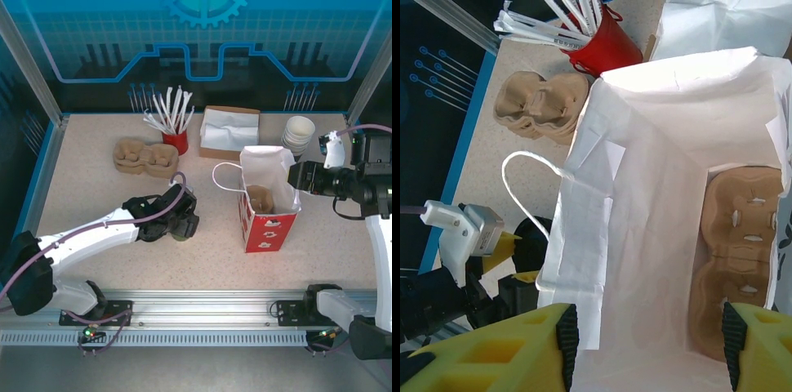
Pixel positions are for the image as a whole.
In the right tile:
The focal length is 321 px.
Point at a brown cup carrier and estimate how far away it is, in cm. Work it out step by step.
Pixel: (745, 245)
Endpoints: (718, 360), (747, 166)
Size in the image = √((747 - 718)² + (360 - 166)²) = 196 px
Real size ≈ 21.8 cm
Distance from the camera = focal length × real size / size in the image = 321 × 21.8 / 196 = 35.7 cm
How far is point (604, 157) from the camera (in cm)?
24.1
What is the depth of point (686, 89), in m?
0.210
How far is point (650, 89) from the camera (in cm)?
22.0
